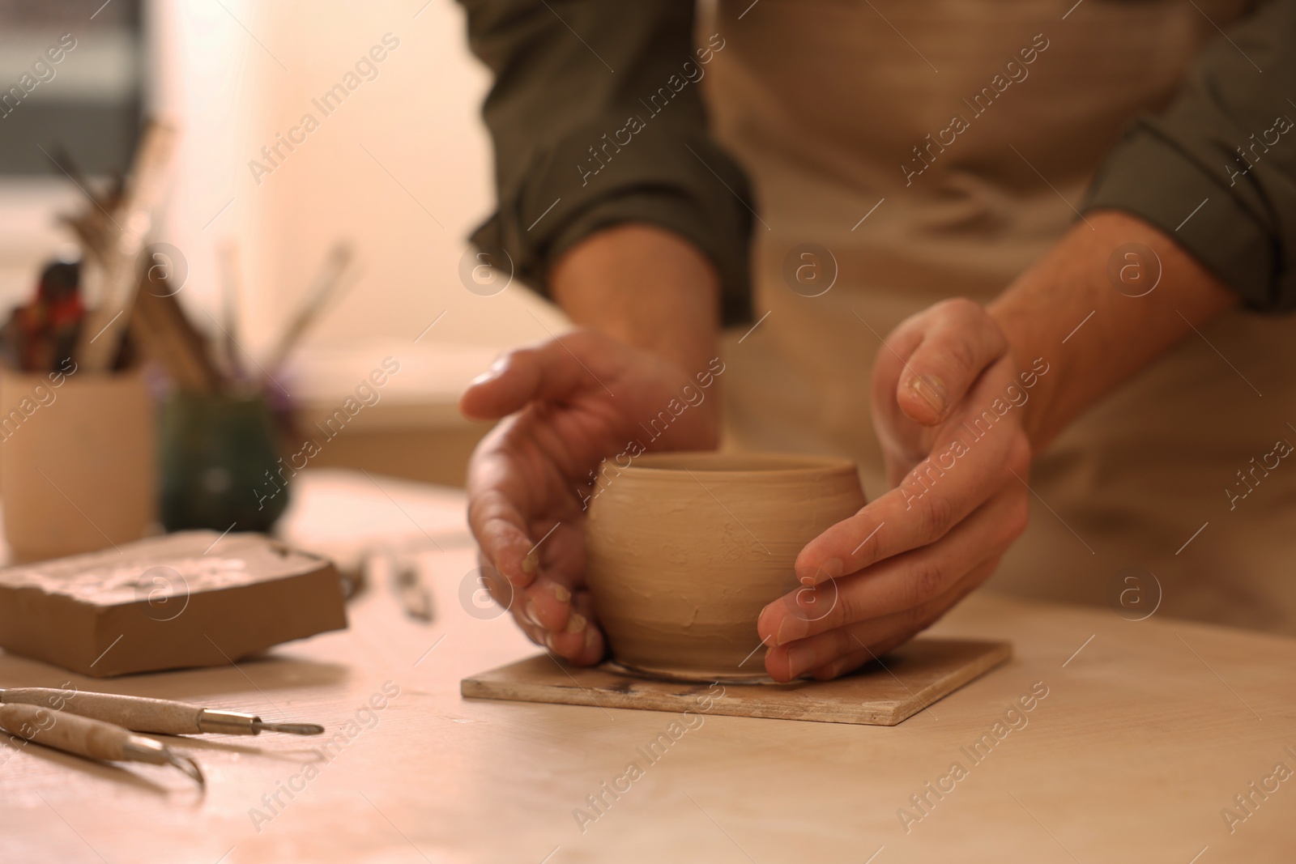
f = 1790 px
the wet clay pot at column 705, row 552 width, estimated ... 10.2 cm
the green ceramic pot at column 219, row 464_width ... 8.8 cm
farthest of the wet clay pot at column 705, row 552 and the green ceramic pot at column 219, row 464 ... The green ceramic pot
